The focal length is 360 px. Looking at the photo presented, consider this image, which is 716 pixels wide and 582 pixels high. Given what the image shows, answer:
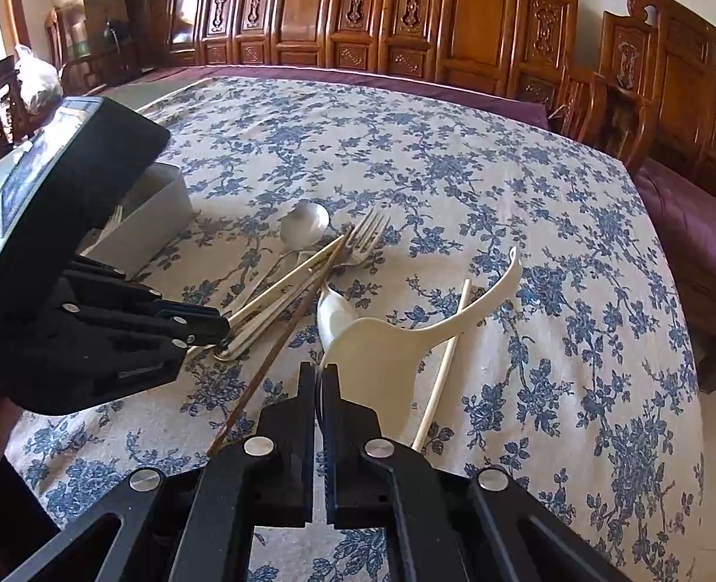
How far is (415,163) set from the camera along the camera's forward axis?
438 mm

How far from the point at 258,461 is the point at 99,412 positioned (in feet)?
0.67

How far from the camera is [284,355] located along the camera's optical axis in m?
0.24

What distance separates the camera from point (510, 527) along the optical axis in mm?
54

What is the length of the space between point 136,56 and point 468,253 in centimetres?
215.1

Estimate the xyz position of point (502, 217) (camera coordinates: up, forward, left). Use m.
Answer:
(0.078, 0.368, -0.159)

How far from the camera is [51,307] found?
98mm

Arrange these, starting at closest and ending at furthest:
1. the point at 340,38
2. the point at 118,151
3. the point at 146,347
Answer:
the point at 118,151 → the point at 146,347 → the point at 340,38

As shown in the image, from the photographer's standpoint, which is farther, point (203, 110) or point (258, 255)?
point (203, 110)

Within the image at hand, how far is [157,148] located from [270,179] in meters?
0.31

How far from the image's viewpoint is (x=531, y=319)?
0.27 meters

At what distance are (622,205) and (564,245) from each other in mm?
204

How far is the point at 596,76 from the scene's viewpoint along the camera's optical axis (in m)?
0.55

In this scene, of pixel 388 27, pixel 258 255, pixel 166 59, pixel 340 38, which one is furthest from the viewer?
pixel 166 59

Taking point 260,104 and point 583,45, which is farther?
point 583,45

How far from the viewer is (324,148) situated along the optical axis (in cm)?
45.9

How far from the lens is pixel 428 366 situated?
242 millimetres

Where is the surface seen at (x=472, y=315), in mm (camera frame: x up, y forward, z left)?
(-12, 170, -56)

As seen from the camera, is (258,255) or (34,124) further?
(34,124)

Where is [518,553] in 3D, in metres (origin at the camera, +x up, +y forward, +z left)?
(-0.046, 0.048, -0.030)

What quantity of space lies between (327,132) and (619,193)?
466mm

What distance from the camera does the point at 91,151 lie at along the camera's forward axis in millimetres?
79

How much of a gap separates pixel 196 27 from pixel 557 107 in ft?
5.49
